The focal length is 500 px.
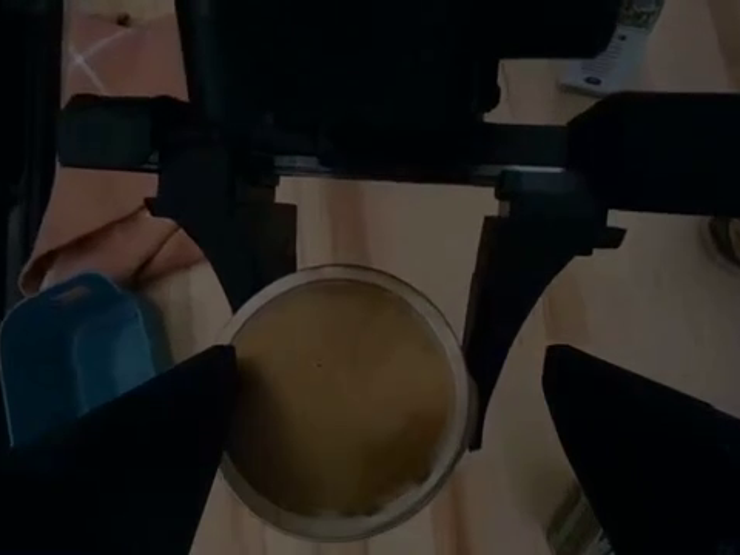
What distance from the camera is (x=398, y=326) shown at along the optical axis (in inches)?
4.57

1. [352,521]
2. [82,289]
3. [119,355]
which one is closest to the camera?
[352,521]

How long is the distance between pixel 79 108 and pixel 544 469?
0.302 metres

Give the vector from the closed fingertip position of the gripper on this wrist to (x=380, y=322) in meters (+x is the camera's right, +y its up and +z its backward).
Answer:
(-0.003, 0.009, -0.007)

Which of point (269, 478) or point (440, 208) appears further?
point (440, 208)

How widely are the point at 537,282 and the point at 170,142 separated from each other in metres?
0.107

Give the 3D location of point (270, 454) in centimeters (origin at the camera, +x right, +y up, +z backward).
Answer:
(-2.2, -3.8, -10.7)

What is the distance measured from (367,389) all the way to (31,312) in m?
0.344

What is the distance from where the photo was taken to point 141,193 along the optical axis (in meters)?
0.388

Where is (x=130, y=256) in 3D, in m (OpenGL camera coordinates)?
(-0.186, 0.016, -0.379)

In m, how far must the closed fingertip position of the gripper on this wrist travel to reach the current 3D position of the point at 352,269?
0.026

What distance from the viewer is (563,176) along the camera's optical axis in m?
0.132

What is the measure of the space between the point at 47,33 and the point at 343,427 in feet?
1.748

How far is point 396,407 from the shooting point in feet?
0.359

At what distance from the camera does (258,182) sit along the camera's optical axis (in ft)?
0.491

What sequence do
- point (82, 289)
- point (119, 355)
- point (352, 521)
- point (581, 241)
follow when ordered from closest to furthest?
point (352, 521)
point (581, 241)
point (82, 289)
point (119, 355)

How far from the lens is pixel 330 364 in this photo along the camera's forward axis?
115 millimetres

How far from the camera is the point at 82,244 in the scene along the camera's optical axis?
38.6 centimetres

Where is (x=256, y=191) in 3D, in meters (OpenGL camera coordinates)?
(-0.034, 0.026, -0.149)

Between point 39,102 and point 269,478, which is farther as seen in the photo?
point 39,102

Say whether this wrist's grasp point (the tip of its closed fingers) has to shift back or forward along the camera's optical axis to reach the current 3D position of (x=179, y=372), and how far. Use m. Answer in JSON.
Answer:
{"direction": "back", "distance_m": 0.025}

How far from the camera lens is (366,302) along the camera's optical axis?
11.8 cm

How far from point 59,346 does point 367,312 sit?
361mm

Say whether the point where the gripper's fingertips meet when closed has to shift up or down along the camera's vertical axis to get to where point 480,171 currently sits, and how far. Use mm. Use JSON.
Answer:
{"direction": "up", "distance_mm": 50}

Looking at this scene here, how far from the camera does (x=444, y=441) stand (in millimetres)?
104

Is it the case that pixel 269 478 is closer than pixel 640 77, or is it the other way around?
pixel 269 478

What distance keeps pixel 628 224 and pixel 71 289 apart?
0.381 metres
